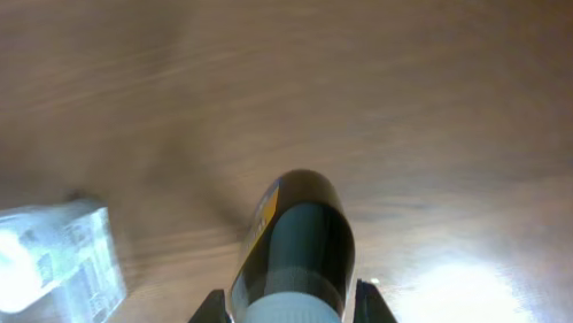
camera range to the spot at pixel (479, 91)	0.344 meters
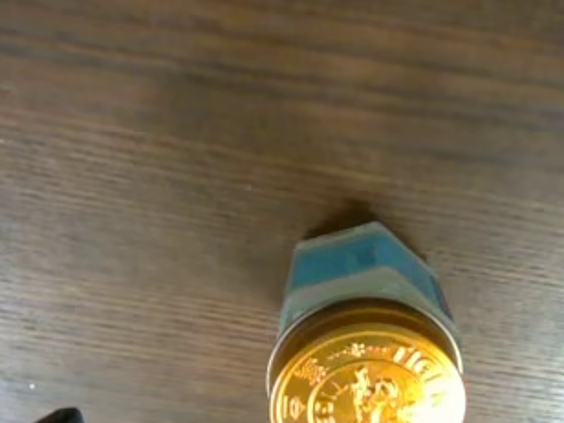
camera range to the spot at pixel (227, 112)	0.151 meters
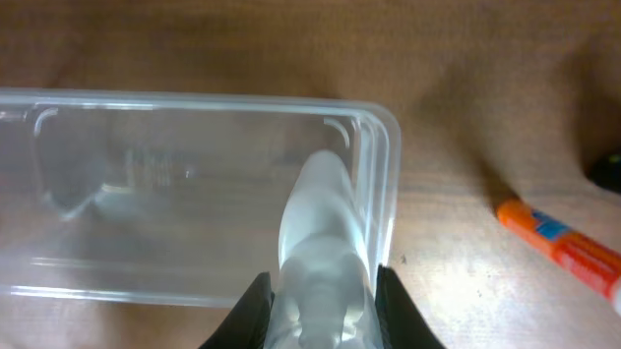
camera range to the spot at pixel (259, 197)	0.295 meters
